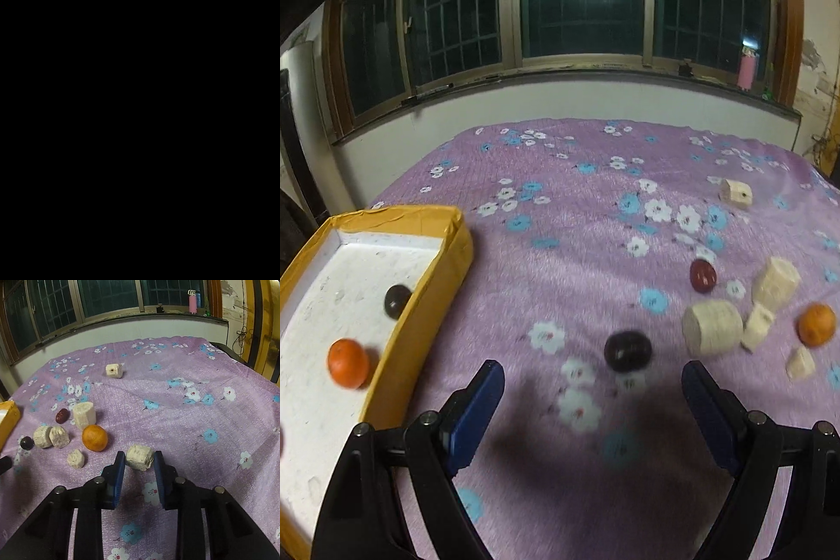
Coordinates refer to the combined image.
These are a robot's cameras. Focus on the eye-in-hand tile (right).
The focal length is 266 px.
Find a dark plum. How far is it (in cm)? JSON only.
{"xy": [627, 351], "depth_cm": 13.1}
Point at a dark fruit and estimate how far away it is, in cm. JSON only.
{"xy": [396, 301], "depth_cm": 14.8}
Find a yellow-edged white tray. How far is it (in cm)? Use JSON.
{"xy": [431, 297], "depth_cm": 13.9}
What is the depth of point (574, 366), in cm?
14.2
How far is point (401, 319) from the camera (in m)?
0.114
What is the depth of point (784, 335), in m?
0.150
